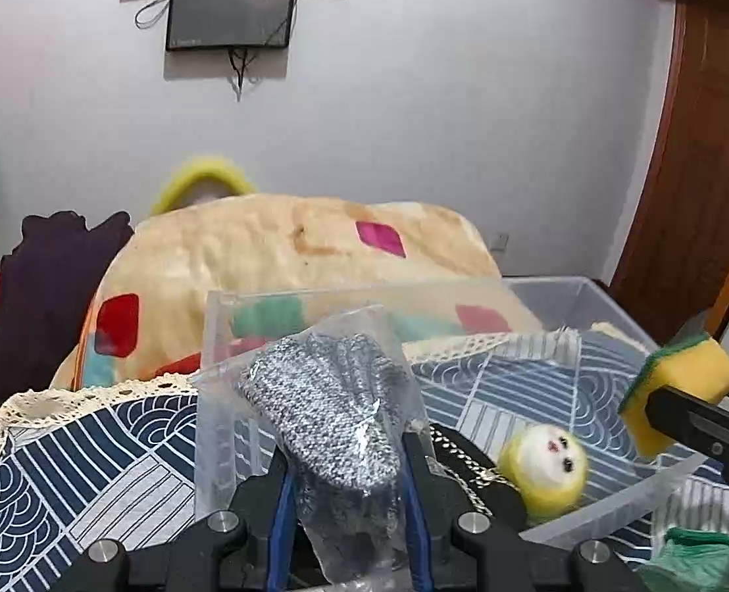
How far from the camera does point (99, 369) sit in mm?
430

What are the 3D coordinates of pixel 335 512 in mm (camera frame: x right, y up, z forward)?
(-7, -53, 90)

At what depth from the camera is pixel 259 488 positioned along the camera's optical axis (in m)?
0.084

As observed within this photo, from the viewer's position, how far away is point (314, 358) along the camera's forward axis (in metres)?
0.124

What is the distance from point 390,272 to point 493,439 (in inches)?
16.27

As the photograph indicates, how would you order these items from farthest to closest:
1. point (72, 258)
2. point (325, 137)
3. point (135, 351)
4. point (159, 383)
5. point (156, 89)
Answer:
point (325, 137), point (156, 89), point (72, 258), point (135, 351), point (159, 383)

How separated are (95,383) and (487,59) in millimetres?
1618

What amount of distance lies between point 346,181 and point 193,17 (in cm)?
81.7

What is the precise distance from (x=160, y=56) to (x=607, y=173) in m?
2.061

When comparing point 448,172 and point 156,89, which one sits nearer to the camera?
point 156,89

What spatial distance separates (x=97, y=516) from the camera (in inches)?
6.07

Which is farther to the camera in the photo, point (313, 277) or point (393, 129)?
point (393, 129)

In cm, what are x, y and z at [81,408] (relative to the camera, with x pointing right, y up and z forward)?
(-19.4, -7.2, 22.0)

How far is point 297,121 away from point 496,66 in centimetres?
81.5

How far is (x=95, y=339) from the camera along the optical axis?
0.458m

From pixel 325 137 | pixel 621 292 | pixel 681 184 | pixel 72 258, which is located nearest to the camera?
pixel 72 258

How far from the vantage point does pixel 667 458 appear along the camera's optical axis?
0.190 m

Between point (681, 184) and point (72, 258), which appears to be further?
point (681, 184)

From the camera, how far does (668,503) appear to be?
0.577 feet

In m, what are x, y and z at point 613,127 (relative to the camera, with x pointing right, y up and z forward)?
(1.258, 0.893, 1.651)

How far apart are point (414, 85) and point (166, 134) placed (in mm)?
881

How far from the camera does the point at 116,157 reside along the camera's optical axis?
3.774 ft

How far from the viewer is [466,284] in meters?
0.244
